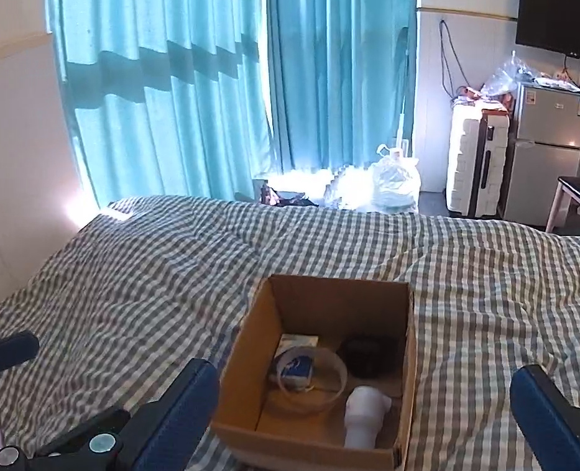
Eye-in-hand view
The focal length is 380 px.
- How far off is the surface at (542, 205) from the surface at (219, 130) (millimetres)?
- 1775 mm
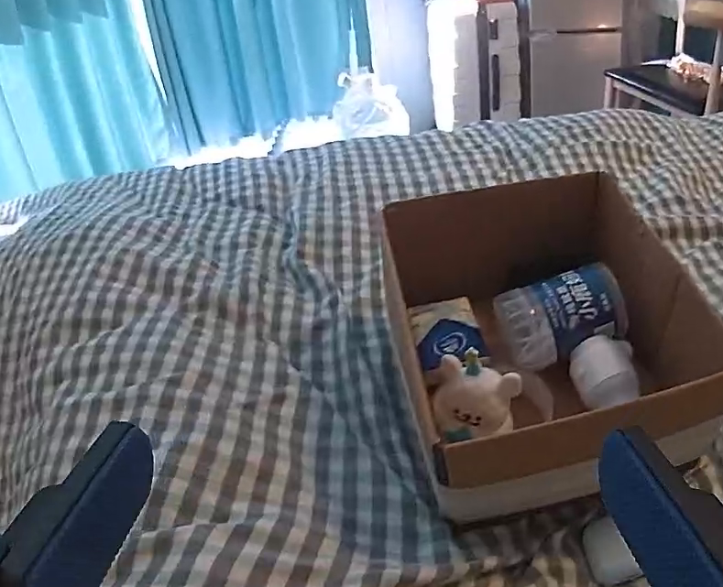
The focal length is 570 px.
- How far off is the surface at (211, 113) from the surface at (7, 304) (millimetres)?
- 2083 mm
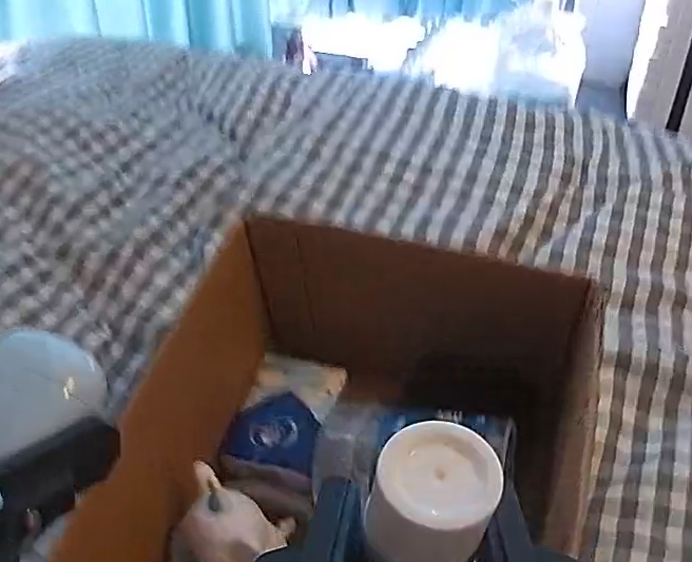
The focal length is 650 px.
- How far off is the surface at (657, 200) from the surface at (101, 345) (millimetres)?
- 422 mm
